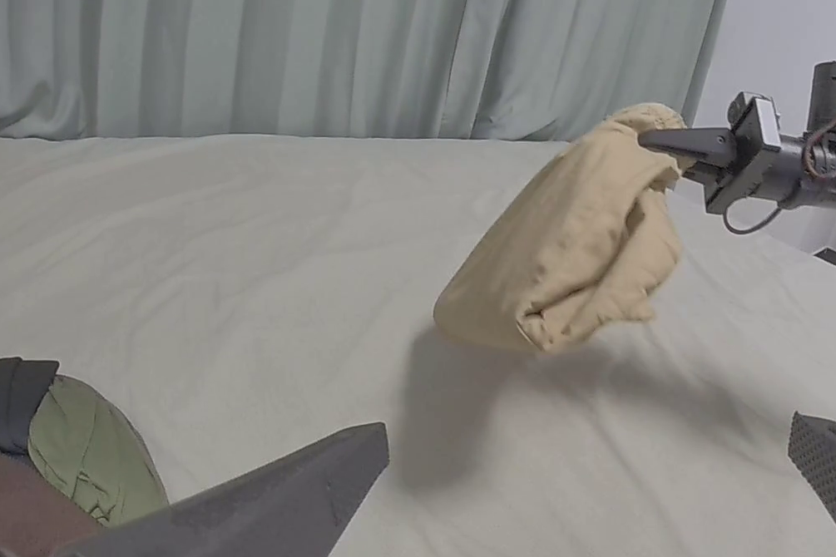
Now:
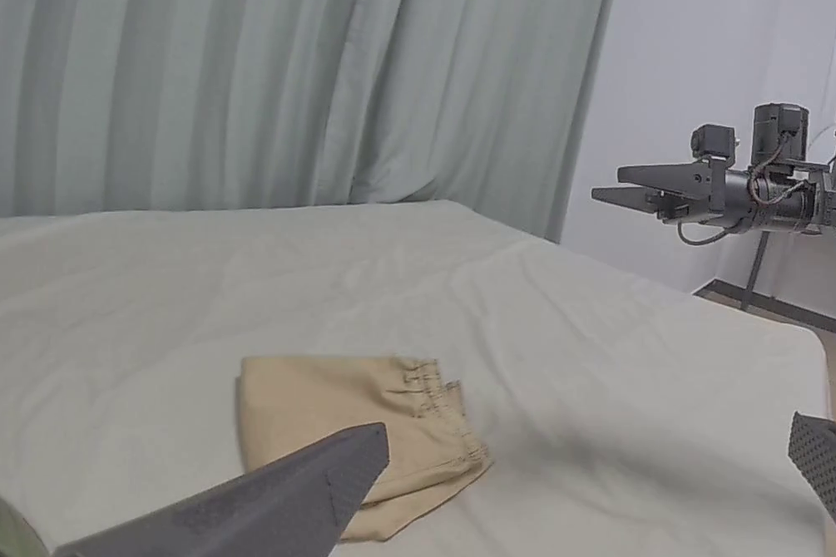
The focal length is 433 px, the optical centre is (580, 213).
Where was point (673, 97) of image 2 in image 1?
[800, 44]
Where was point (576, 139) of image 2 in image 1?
[696, 91]
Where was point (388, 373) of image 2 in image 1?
[521, 298]
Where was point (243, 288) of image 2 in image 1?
[373, 208]
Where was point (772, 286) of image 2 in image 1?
out of view
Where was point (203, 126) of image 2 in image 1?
[331, 56]
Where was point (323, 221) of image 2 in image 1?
[447, 153]
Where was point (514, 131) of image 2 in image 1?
[635, 78]
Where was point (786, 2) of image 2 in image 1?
out of view
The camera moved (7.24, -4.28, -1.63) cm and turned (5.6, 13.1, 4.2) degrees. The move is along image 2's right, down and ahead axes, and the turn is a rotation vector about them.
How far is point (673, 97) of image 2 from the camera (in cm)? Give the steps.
Same point in image 1: (800, 44)
Lens distortion: too large to triangulate
Estimated depth ≈ 218.5 cm
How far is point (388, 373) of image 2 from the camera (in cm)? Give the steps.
Same point in image 1: (521, 298)
Lens distortion: too large to triangulate
Estimated depth ≈ 48.6 cm
